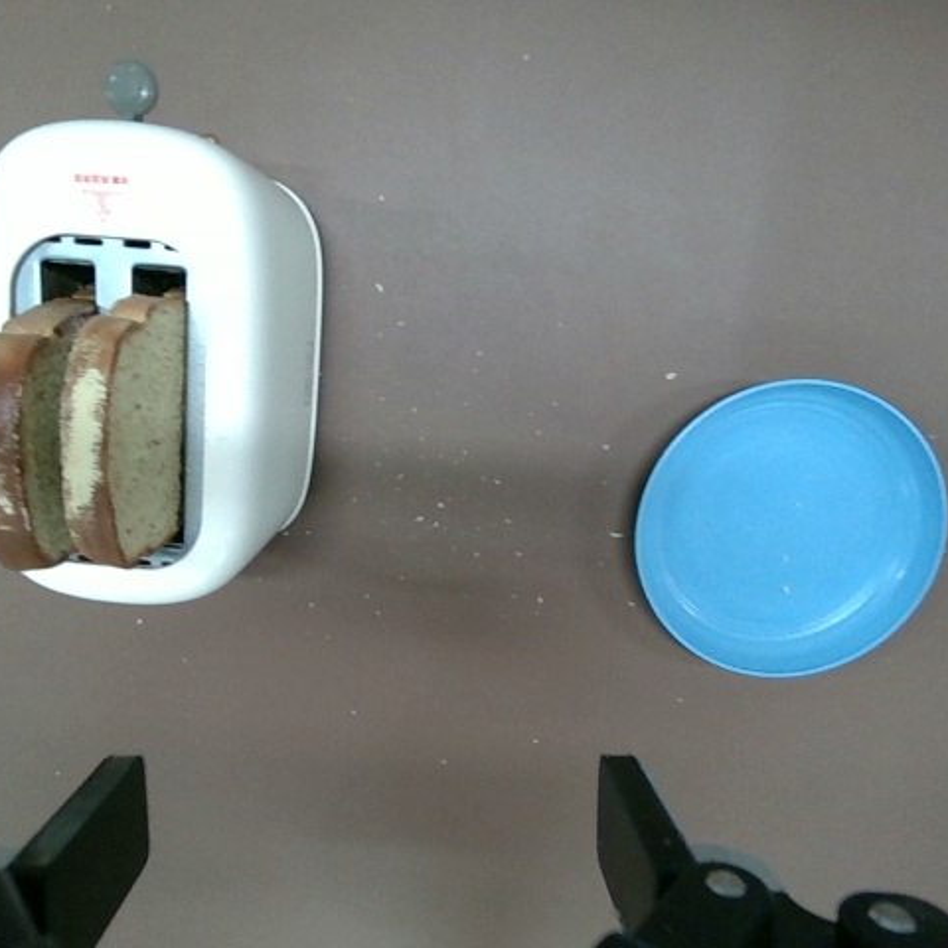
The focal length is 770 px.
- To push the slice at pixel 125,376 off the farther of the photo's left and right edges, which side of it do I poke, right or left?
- left
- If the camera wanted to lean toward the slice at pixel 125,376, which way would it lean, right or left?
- left
